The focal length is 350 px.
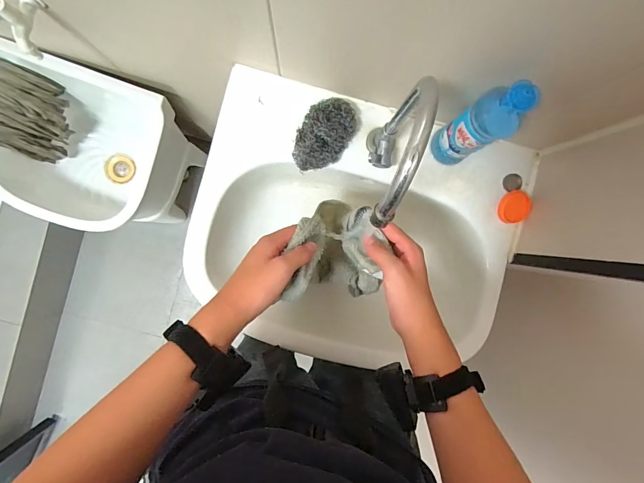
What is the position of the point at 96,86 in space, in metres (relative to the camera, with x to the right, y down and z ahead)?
(-0.636, -0.436, 0.990)

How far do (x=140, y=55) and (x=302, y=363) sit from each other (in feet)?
2.671

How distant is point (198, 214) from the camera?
60.6 cm

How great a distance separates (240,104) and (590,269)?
64.2cm

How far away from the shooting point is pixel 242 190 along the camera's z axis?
663 millimetres

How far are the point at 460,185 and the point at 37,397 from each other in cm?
161.6

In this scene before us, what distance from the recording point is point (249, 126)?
1.981ft

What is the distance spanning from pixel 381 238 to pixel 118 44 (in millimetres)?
711

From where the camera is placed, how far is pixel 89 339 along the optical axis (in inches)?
56.01

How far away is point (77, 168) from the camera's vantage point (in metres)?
1.065

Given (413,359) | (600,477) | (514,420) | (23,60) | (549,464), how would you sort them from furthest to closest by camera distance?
(23,60) → (514,420) → (549,464) → (600,477) → (413,359)

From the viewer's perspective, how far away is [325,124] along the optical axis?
1.856 ft

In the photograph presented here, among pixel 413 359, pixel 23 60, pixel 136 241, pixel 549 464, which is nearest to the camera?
pixel 413 359

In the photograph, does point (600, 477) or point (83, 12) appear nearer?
point (600, 477)

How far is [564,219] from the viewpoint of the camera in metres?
0.586

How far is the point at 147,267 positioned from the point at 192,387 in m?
1.315

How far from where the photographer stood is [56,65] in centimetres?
87.3

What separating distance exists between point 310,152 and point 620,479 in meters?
0.636

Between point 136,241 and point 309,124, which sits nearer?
point 309,124

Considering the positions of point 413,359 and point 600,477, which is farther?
point 600,477

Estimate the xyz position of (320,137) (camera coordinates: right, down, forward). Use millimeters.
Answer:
(-3, -170, 571)

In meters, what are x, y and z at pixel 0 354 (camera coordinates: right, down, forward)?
(-1.285, 0.451, 1.405)

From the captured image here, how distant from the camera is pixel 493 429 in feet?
1.139
